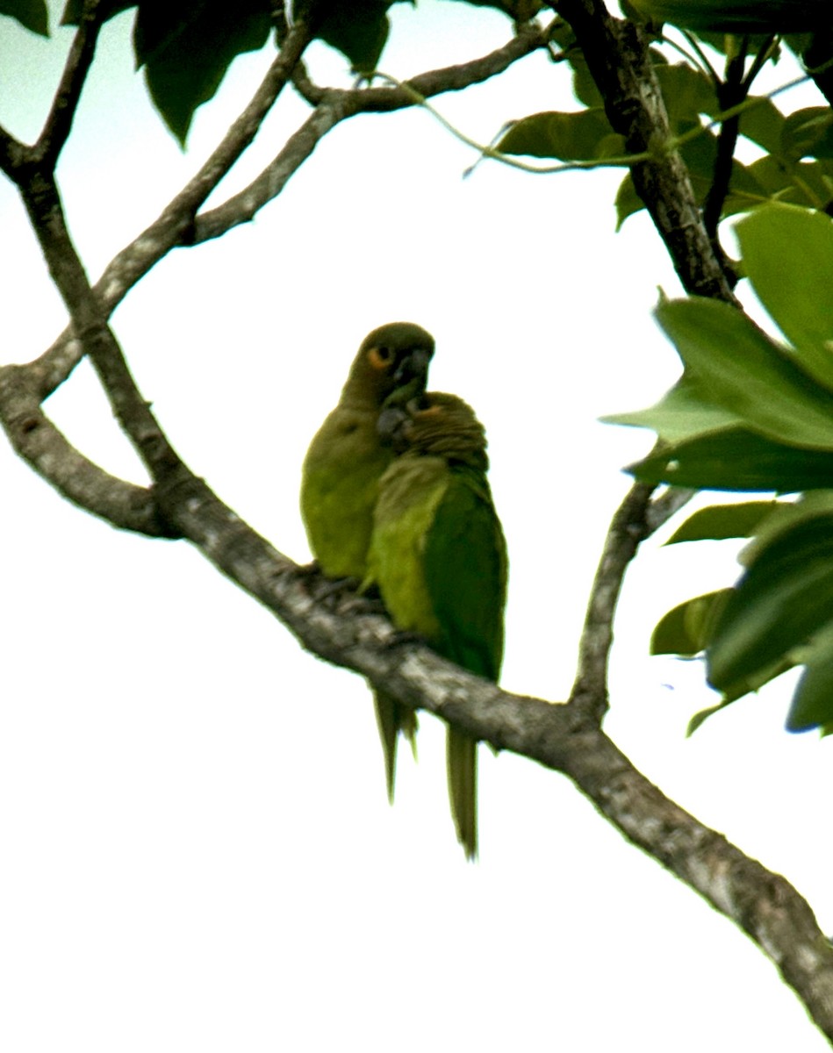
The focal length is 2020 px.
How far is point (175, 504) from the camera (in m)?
0.774
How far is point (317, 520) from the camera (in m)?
1.020
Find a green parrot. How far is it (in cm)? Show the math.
Location: (360, 474)
Edge pixels: (373, 331), (390, 798)
Apparent size = √((390 − 373)² + (798 − 331)²) = 467 px
Real size ≈ 24.0 cm
Distance from the camera = focal length × real size / apparent size = 2020 × 24.0 / 467 = 103.8 cm
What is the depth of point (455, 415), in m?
1.018
